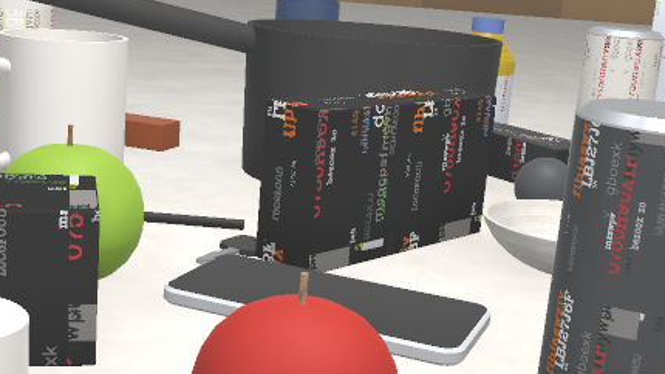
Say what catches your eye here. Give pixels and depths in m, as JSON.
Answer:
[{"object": "ball", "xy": [542, 180], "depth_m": 0.708}]

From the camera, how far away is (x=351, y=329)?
309 mm

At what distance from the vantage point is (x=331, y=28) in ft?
2.92

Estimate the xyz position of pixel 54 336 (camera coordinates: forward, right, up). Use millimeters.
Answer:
(399, -112, -60)

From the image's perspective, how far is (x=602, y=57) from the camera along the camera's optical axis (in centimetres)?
72.3

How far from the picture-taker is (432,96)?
621 mm

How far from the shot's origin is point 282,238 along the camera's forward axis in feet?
1.83

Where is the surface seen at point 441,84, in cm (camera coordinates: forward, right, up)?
(72.2, 7.7, 7.3)

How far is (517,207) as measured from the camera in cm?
64.7

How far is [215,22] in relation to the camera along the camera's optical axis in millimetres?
749

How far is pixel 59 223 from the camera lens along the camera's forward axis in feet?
1.27
